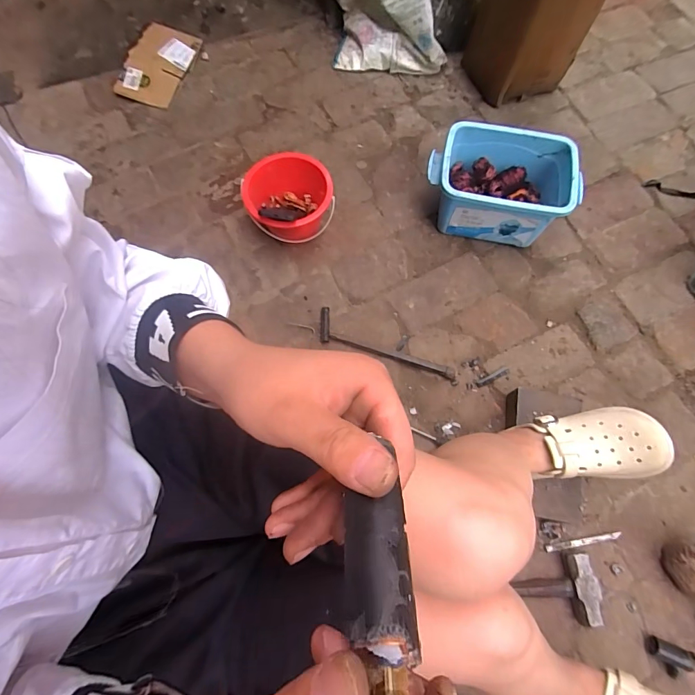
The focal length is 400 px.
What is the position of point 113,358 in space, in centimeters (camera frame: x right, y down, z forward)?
(-17.5, 0.8, 29.9)

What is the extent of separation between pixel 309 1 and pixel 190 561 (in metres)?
1.40

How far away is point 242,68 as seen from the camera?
3.677ft

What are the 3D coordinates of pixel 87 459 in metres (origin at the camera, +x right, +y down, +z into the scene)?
(-0.173, 0.074, 0.267)

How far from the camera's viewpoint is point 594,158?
0.97 m

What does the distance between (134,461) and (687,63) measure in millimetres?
1537

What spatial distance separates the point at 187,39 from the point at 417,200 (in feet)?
2.68

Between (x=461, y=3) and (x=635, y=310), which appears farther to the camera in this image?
(x=461, y=3)

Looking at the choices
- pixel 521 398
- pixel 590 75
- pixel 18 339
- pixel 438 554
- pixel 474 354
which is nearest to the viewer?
pixel 18 339

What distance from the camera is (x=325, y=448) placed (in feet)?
0.52

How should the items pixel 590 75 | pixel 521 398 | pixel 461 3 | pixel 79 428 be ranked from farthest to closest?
pixel 590 75 → pixel 461 3 → pixel 521 398 → pixel 79 428

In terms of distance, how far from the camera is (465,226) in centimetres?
86.6

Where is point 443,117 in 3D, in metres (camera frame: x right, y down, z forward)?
(0.247, -0.592, 1.030)

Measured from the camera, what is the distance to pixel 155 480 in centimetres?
33.9

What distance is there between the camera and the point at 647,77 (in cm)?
103.4

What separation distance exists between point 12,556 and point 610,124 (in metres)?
1.31

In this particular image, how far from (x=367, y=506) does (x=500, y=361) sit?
29.22 inches

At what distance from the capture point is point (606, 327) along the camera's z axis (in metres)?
0.83

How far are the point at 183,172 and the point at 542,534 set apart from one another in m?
1.13

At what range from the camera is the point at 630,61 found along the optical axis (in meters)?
1.07

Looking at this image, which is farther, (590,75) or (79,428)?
(590,75)

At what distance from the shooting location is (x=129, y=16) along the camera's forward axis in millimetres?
1152
